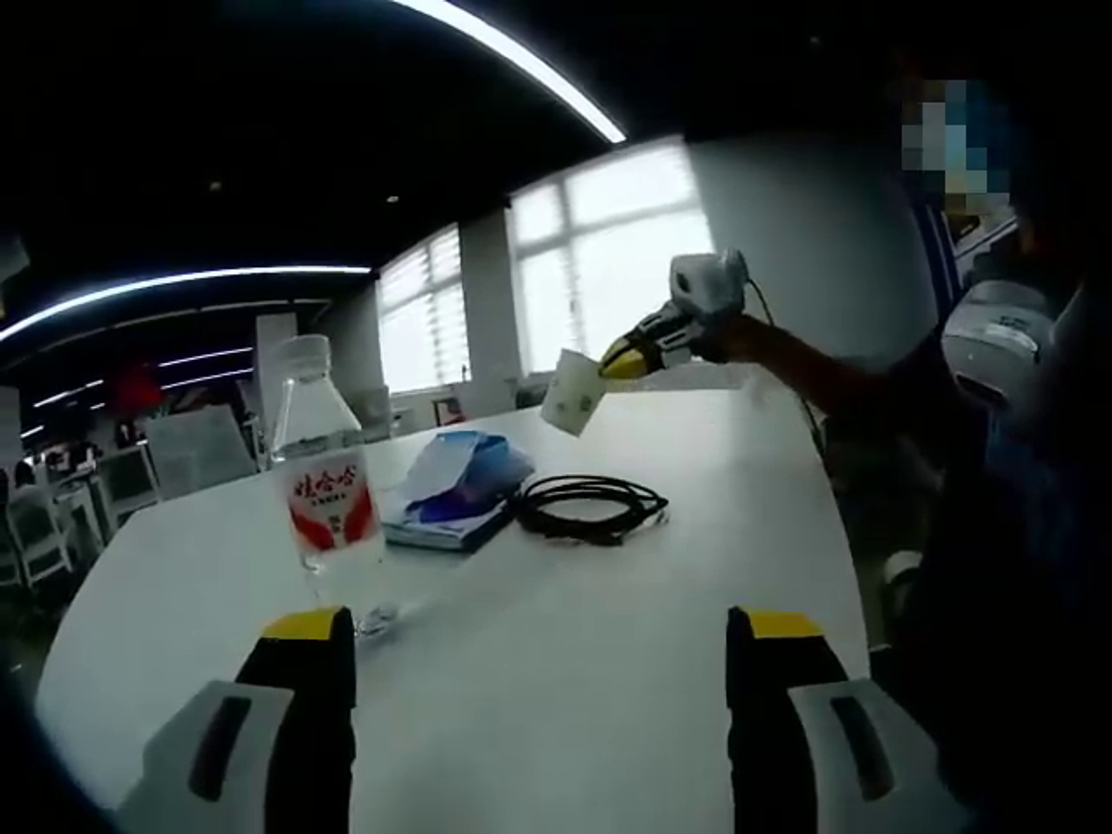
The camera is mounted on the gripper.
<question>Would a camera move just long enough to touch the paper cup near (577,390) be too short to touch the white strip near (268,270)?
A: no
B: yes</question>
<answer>B</answer>
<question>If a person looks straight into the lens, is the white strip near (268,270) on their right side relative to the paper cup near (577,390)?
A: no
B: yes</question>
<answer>B</answer>
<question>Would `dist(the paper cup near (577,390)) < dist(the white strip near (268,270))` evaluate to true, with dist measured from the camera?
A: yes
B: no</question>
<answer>A</answer>
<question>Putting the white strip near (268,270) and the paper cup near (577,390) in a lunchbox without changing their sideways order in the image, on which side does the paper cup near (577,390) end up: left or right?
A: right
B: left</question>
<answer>A</answer>
